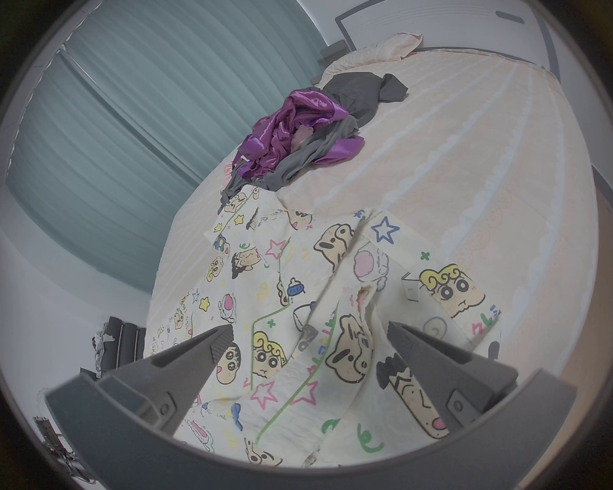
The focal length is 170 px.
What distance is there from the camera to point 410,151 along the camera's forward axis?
0.183 meters

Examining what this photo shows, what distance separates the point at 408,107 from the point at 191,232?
0.719 metres

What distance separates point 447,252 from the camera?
112 mm

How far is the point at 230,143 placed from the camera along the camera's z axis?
120.3 centimetres

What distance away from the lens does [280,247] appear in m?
0.191

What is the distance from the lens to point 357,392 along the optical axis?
79mm

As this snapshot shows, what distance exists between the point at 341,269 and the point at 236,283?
147mm

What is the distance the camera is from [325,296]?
0.149m

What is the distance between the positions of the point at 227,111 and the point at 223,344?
63.26 inches

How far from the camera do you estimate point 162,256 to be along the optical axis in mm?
678

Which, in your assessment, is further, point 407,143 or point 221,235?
point 221,235

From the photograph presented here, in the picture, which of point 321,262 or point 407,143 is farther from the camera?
point 407,143

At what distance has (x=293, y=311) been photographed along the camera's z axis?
0.501 feet

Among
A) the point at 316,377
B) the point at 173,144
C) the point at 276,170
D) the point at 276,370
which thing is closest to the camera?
the point at 316,377

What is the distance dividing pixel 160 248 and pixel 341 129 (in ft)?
6.832

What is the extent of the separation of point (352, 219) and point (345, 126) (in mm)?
189

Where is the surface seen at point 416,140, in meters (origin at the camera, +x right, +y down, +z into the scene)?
(0.160, -0.152, 0.188)

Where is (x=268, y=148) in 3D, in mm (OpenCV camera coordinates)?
(-67, -172, 265)

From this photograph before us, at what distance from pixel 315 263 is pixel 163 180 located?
1.693 metres

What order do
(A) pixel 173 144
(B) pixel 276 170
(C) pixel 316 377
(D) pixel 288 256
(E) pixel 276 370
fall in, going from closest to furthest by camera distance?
(C) pixel 316 377, (E) pixel 276 370, (D) pixel 288 256, (B) pixel 276 170, (A) pixel 173 144

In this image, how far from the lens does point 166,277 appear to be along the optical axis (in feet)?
1.561

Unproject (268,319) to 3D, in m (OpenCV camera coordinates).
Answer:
(-0.039, 0.078, 0.163)

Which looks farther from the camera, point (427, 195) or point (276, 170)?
point (276, 170)
